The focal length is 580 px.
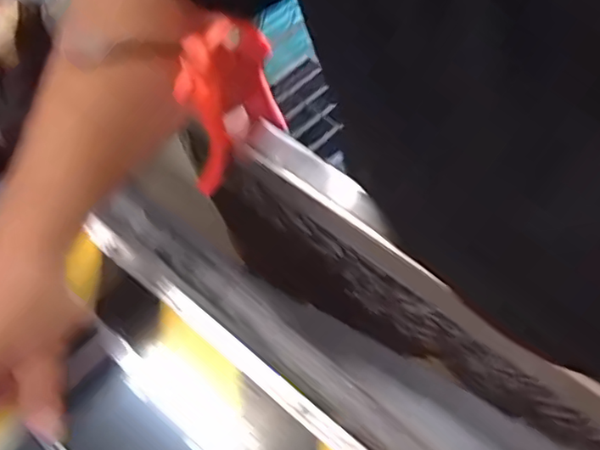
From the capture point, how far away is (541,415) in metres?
0.419

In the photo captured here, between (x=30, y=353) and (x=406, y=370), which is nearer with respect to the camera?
(x=30, y=353)

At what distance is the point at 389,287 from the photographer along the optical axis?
449 millimetres

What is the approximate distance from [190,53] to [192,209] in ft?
1.427

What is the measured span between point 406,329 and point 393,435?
4.59 inches

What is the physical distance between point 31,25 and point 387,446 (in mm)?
444

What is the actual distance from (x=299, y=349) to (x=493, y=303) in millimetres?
159

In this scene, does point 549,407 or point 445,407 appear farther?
point 445,407

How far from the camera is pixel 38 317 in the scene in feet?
1.147

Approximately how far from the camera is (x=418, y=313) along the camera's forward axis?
447 millimetres

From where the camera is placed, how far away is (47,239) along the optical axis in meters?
0.344

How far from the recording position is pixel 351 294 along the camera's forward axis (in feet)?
1.703

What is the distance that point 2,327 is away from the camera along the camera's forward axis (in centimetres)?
33.7

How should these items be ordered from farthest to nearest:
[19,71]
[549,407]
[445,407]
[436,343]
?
[445,407] → [19,71] → [436,343] → [549,407]

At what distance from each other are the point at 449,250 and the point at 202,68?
0.180 metres

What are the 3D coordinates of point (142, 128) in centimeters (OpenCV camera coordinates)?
(-9.7, -6.0, 36.4)

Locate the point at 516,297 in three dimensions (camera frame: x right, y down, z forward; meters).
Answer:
(0.123, 0.041, 0.320)

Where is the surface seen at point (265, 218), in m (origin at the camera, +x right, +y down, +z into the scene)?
(-0.032, -0.006, 0.533)

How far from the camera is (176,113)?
1.237 ft

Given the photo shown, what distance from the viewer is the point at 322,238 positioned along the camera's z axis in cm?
47.1

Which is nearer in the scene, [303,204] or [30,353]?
[30,353]

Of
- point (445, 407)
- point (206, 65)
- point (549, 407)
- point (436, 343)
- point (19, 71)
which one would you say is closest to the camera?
point (206, 65)

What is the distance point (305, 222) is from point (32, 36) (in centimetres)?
28.5
